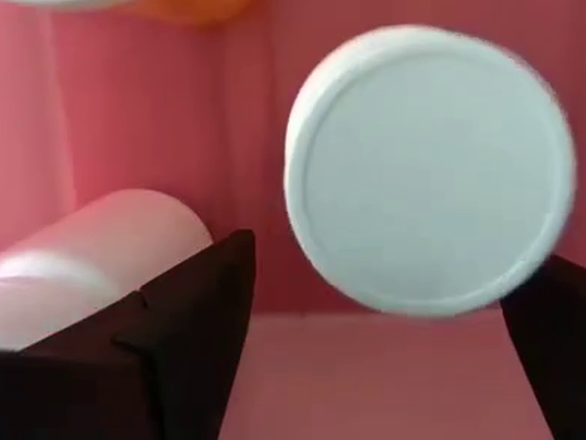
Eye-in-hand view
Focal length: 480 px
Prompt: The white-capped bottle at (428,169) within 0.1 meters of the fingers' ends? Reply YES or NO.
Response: YES

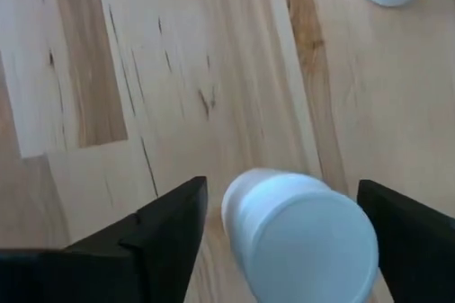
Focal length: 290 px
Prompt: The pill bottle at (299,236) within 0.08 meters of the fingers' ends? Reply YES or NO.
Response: YES

